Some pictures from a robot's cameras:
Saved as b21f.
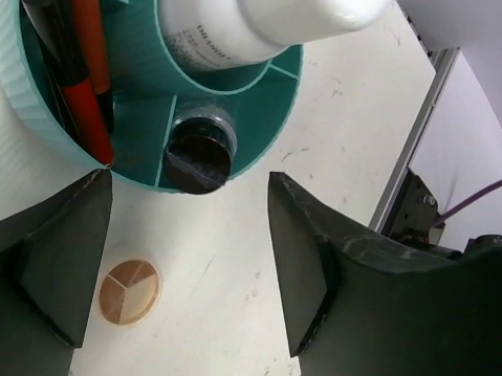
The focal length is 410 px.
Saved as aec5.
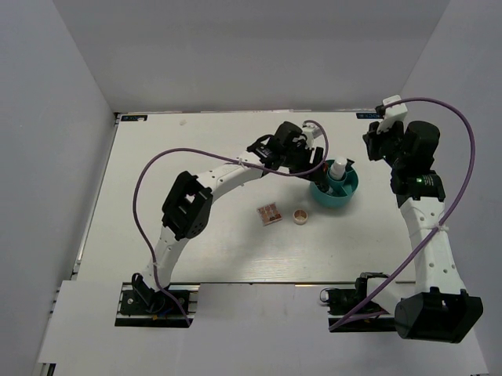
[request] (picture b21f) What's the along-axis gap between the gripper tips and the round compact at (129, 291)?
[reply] 0.5 cm.
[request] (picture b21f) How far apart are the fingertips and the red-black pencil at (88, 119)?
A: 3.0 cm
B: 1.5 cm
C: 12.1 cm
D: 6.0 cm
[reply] D
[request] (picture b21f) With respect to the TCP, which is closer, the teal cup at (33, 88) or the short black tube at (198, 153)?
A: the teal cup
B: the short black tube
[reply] B
